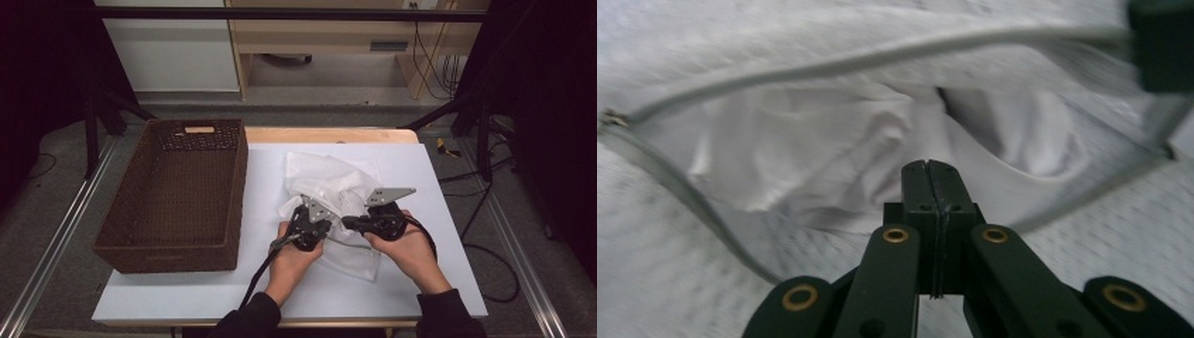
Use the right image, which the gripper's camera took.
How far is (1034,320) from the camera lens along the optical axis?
47 mm

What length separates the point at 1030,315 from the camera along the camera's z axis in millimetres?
48

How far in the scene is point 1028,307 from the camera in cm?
4.9
